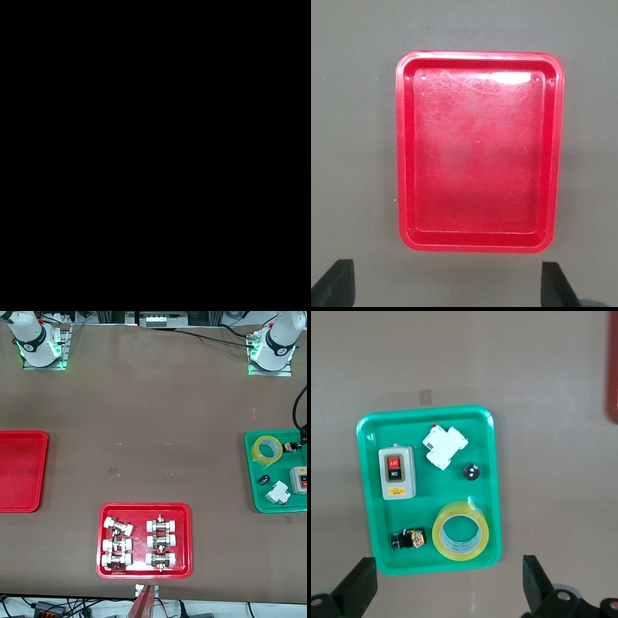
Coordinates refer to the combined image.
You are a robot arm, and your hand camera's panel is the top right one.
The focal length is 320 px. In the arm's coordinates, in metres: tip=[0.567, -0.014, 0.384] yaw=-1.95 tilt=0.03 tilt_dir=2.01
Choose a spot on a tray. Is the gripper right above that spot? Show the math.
Tray: at (480, 160)
Spot straight below the gripper: (468, 156)
Gap right in the image ≈ 0.019 m
Gap up in the image ≈ -0.007 m
Image right, in the arm's axes = (cos(yaw), sin(yaw)) = (cos(-1.95), sin(-1.95)) = (-0.370, -0.929)
Image up, in the arm's axes = (-sin(yaw), cos(yaw)) = (0.929, -0.370)
Move = gap right · image right + gap up · image up = 0.019 · (-0.370, -0.929) + (-0.007) · (0.929, -0.370) = (-0.014, -0.015) m
New position = tip + move = (0.567, -0.014) + (-0.014, -0.015) = (0.553, -0.029) m
Length of the move = √((-0.014)² + (-0.015)²) = 0.021 m
Lined up (within 0.02 m)? 0.021 ≥ 0.02, so no
